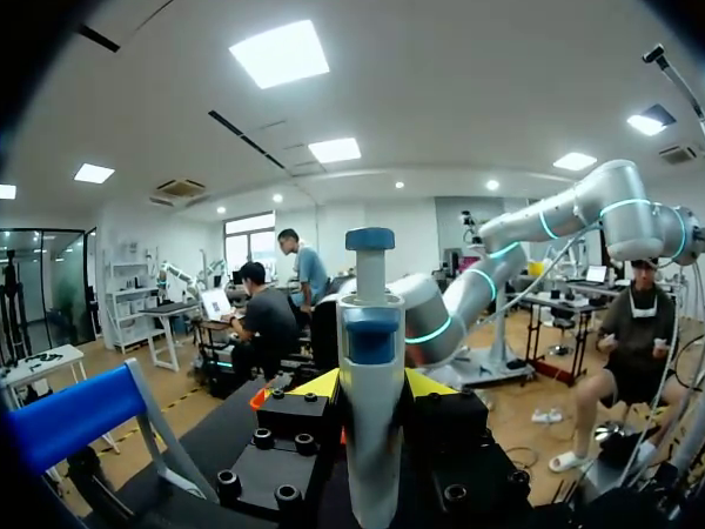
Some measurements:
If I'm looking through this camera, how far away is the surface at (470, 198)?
Around 5.12 metres.
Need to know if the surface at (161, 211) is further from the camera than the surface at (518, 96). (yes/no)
Yes.
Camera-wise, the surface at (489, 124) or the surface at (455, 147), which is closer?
The surface at (489, 124).
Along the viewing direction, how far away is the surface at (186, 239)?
Around 4.82 metres.
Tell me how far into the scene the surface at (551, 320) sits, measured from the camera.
Around 3.13 metres.
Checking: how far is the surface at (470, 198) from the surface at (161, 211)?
Around 6.78 metres.
